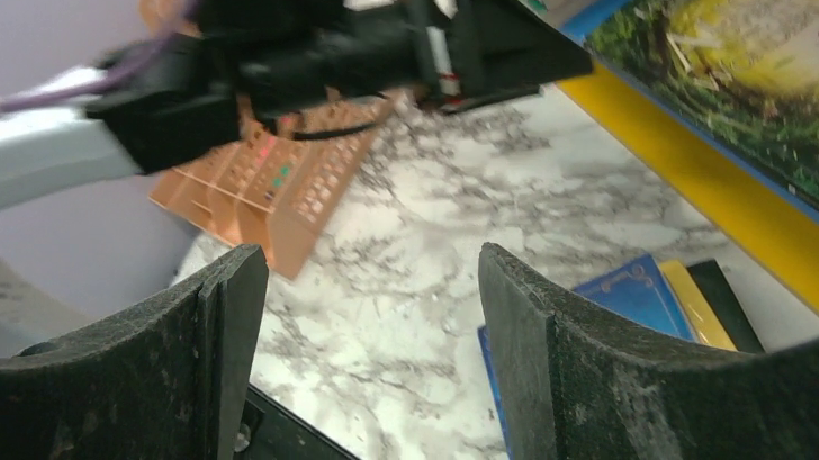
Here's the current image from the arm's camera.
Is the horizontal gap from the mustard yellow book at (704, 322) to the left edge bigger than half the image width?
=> Yes.
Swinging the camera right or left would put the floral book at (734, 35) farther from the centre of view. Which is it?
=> Left.
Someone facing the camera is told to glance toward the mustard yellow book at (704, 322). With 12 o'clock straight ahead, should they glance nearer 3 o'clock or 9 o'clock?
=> 9 o'clock.
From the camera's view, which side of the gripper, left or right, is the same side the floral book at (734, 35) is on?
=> Right.
